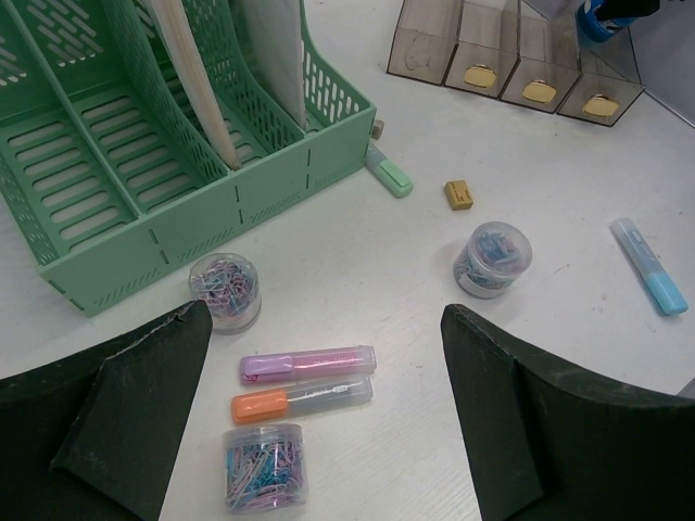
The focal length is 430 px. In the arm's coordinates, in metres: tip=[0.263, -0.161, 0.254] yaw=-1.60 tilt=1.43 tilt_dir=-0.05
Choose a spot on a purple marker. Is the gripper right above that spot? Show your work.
Purple marker: at (310, 361)
Going straight down, the gripper lands at: (302, 426)
Error right in the picture ≈ 0.004 m
Error up in the picture ≈ 0.056 m
Picture right, in the arm's axes = (cos(yaw), sin(yaw)) = (cos(-1.60), sin(-1.60)) = (-0.029, -1.000)
Picture up, in the arm's axes = (-sin(yaw), cos(yaw)) = (1.000, -0.029)
Move = error right · picture right + error up · picture up = 0.004 · (-0.029, -1.000) + 0.056 · (1.000, -0.029) = (0.056, -0.006) m
Goal = tip + move = (0.263, -0.161) + (0.056, -0.006) = (0.319, -0.167) m
Distance to move = √(0.056² + (-0.006)²) = 0.056 m
Lined up (within 0.02 m)? 0.056 ≥ 0.02, so no
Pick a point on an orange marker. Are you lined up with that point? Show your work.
Orange marker: at (299, 401)
Going straight down, the gripper lands at: (302, 426)
Error right in the picture ≈ -0.003 m
Error up in the picture ≈ 0.023 m
Picture right, in the arm's axes = (cos(yaw), sin(yaw)) = (cos(-1.60), sin(-1.60)) = (-0.029, -1.000)
Picture up, in the arm's axes = (-sin(yaw), cos(yaw)) = (1.000, -0.029)
Move = error right · picture right + error up · picture up = -0.003 · (-0.029, -1.000) + 0.023 · (1.000, -0.029) = (0.023, 0.002) m
Goal = tip + move = (0.263, -0.161) + (0.023, 0.002) = (0.286, -0.159) m
Distance to move = √(0.023² + 0.002²) = 0.023 m
Lined up (within 0.02 m)? 0.023 ≥ 0.02, so no
